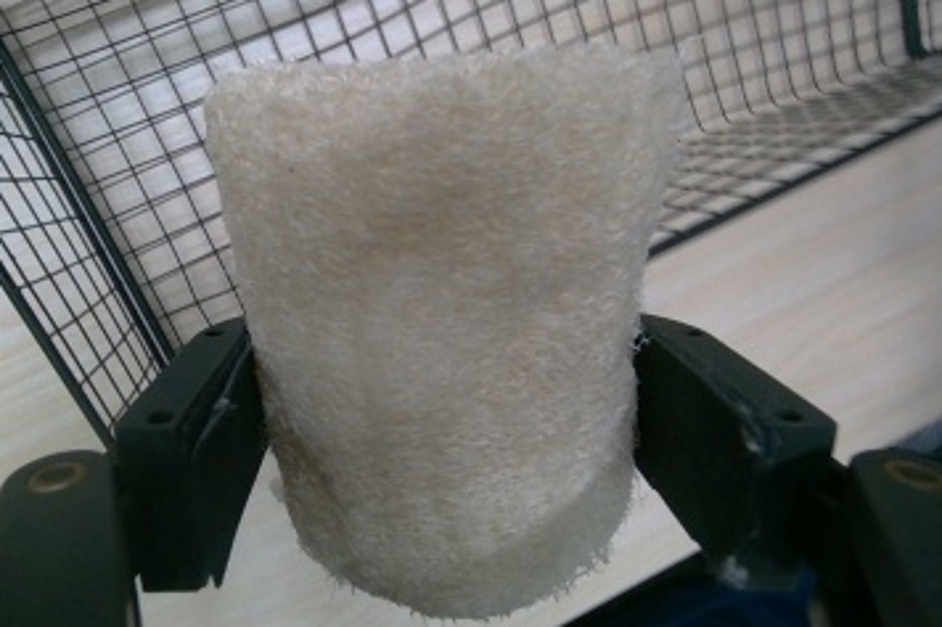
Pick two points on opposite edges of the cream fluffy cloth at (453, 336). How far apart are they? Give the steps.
Actual size ~ 5.1 cm
Opposite edges: (255, 347), (635, 326)
Size in the image = sqrt((635 - 255)**2 + (347 - 326)**2) = 381 px
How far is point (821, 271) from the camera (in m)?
0.283
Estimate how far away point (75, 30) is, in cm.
18.8
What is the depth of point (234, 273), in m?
0.217
